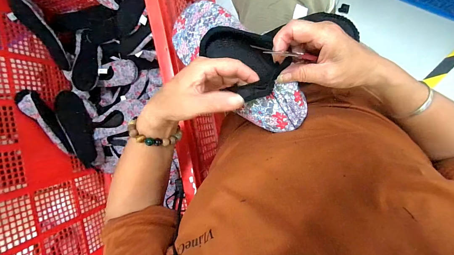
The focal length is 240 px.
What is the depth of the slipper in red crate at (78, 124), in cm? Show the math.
Edge pixels: (59, 92), (94, 162)
True size ≈ 29.0 cm
Size in the image = √((94 - 59)² + (162 - 92)²) = 78 px
Distance = focal length × true size / size in the image = 240 × 29.0 / 78 = 89.2 cm
